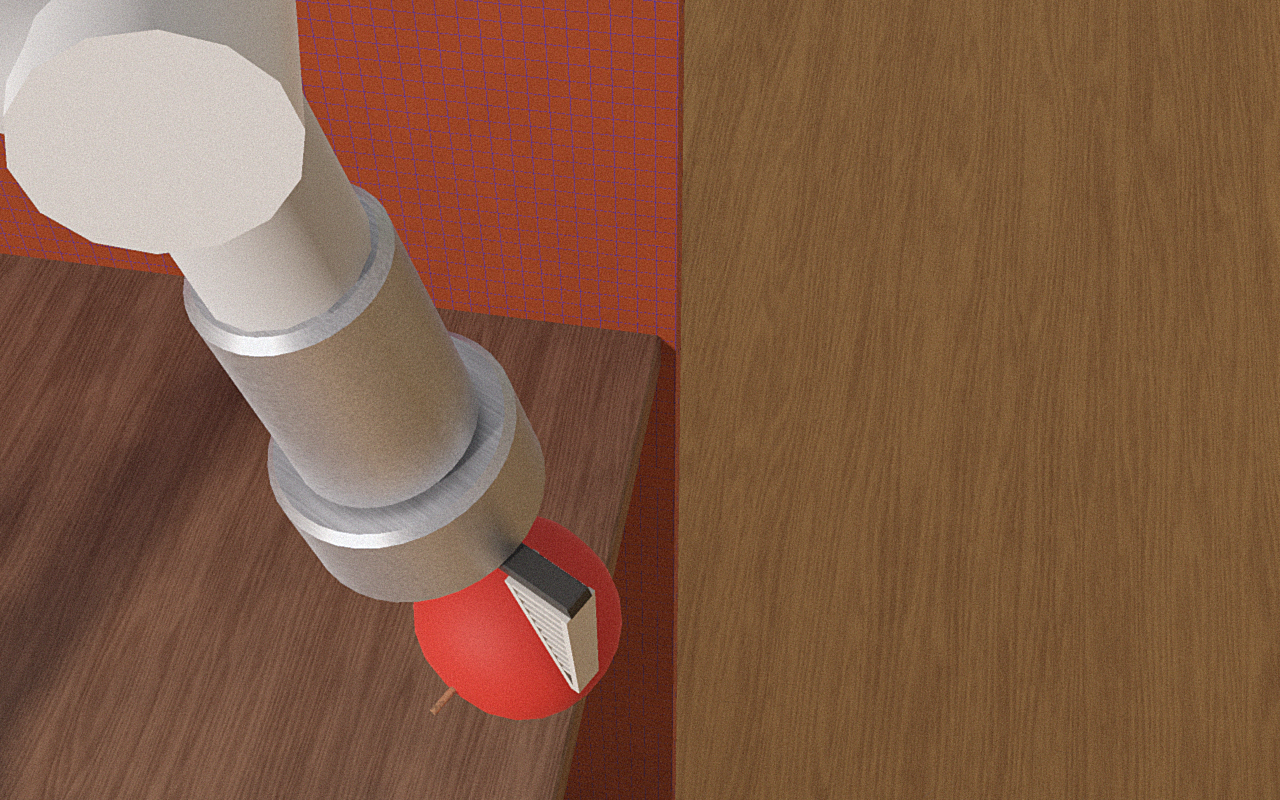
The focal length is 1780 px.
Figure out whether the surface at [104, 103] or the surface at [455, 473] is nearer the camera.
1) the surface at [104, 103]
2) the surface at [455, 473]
1)
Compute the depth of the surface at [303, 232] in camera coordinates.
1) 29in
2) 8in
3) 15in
3)
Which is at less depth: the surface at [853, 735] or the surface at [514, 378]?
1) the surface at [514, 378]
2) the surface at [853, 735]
1)
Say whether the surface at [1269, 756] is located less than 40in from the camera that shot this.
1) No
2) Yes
1)
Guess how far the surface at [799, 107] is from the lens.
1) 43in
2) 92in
2)
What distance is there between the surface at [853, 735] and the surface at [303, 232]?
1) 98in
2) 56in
2)
